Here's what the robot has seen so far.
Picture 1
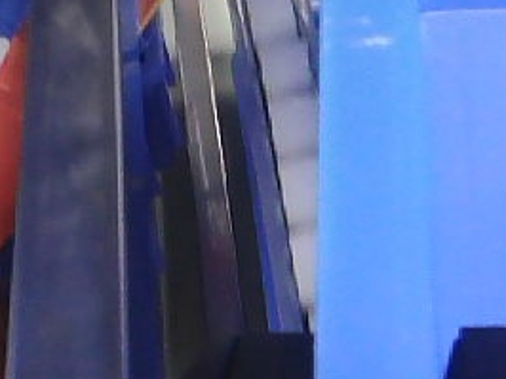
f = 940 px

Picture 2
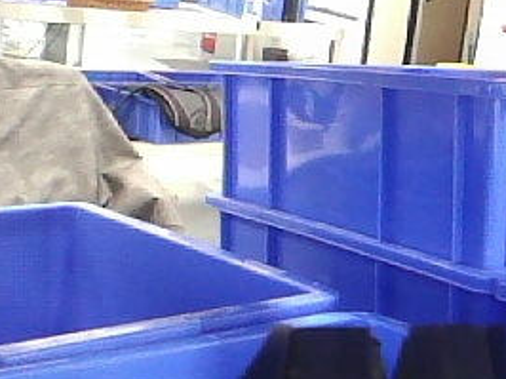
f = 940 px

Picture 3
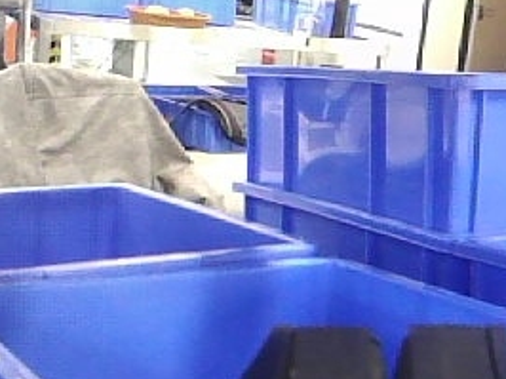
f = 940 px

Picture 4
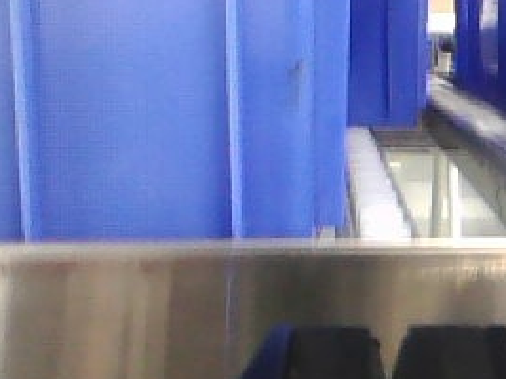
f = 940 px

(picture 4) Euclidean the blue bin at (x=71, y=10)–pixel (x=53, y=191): 6.0 cm
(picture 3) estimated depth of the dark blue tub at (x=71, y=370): 66.6 cm
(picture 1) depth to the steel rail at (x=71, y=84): 41.0 cm
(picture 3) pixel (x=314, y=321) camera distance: 74.0 cm
